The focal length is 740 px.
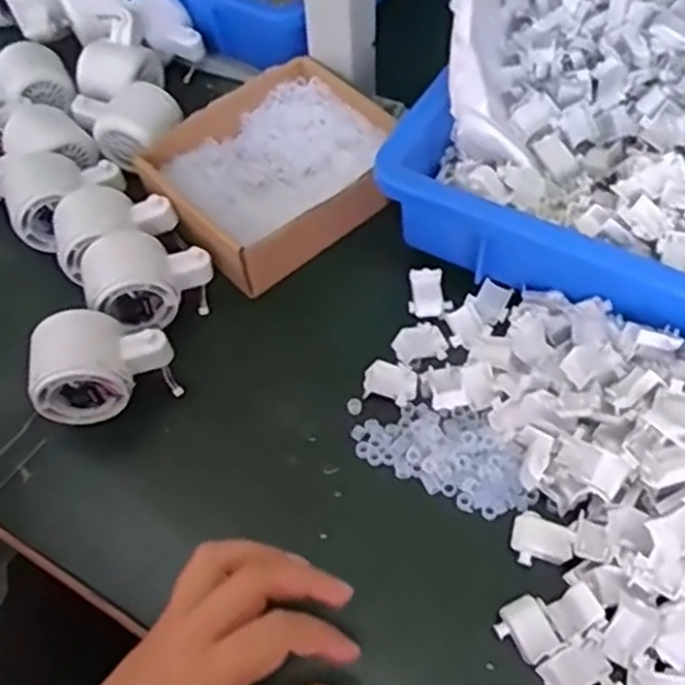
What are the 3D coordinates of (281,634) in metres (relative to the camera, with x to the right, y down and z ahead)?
(-0.027, 0.131, 0.331)

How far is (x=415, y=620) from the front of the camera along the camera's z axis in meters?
0.406

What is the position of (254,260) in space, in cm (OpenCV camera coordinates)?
(-6.0, -5.6, 50.5)

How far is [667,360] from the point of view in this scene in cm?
43.8

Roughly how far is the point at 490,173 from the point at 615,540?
24.4 centimetres

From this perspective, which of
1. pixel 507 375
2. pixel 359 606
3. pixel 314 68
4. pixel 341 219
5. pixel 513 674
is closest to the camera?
pixel 513 674

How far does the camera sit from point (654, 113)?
0.501 metres

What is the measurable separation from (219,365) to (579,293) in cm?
24.1

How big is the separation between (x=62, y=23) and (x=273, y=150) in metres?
0.266

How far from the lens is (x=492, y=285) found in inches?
19.97

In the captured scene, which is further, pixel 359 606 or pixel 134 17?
pixel 134 17

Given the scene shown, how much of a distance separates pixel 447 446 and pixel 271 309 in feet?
0.534

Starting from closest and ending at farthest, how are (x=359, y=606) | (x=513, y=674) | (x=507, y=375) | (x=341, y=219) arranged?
(x=513, y=674), (x=359, y=606), (x=507, y=375), (x=341, y=219)

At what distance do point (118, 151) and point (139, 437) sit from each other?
237 mm

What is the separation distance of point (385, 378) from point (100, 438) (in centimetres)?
18.6

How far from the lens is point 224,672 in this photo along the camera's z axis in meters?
0.322

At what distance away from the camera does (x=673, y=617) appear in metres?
0.367

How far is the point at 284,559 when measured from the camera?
14.11 inches

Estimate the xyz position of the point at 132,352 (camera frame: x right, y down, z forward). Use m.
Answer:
(-0.129, 0.006, 0.456)

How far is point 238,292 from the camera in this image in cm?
52.7

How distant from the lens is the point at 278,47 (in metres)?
0.632

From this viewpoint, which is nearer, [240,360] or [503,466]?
[503,466]
